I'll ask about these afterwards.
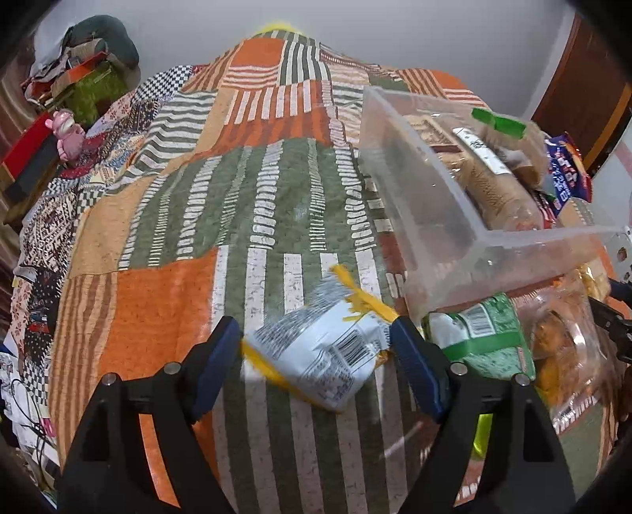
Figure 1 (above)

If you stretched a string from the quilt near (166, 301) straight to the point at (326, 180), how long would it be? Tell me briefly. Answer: Roughly 0.152 meters.
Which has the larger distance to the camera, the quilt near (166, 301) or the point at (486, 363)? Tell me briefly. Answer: The quilt near (166, 301), I'd say.
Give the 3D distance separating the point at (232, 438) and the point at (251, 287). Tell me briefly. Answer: Roughly 0.090 meters in a straight line.
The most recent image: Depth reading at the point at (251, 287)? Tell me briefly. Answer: 0.139 meters.
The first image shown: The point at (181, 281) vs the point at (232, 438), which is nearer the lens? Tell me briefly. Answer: Should be the point at (232, 438).
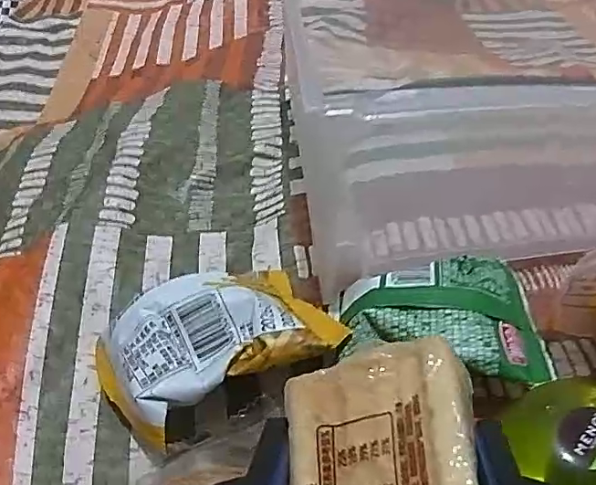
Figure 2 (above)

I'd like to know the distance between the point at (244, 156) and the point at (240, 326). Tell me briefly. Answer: They're about 0.136 meters apart.
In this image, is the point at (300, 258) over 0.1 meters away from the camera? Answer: Yep
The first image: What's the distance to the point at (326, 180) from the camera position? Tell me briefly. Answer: 0.190 meters from the camera.
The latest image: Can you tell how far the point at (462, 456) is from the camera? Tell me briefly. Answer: That's 0.090 meters.
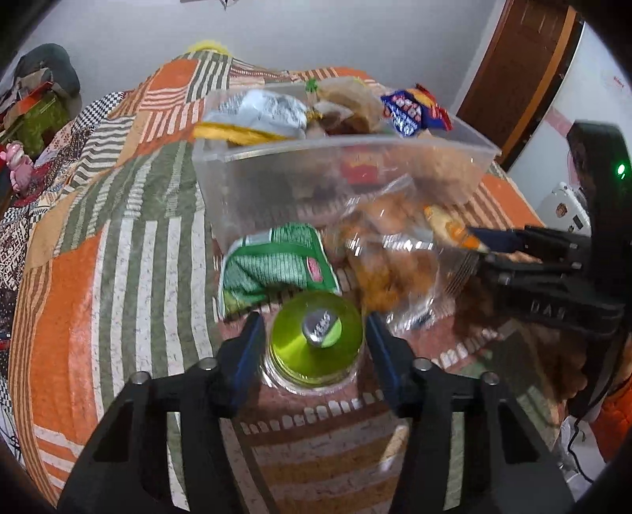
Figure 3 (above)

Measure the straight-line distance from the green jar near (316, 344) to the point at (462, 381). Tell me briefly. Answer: Just about 0.059 meters.
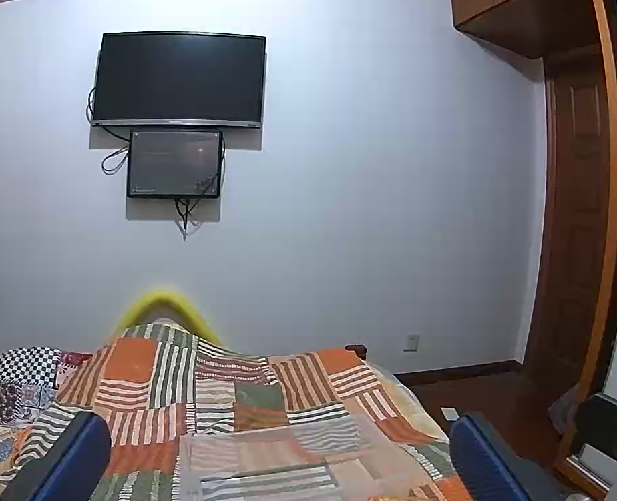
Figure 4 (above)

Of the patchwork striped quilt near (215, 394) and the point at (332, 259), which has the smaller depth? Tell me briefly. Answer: the patchwork striped quilt near (215, 394)
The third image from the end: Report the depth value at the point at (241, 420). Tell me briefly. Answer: It's 0.156 meters away.
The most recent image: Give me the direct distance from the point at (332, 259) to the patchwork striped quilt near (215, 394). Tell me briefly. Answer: 1.201 meters
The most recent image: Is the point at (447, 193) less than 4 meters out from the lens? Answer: Yep
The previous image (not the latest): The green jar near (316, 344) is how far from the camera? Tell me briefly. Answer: The depth is 0.094 meters.
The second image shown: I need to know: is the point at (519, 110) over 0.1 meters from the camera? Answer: Yep
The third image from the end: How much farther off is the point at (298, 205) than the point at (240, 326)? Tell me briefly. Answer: Roughly 0.083 meters.
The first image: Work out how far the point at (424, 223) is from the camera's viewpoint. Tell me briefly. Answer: Looks like 0.114 meters.
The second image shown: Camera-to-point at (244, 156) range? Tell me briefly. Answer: Approximately 0.280 meters.
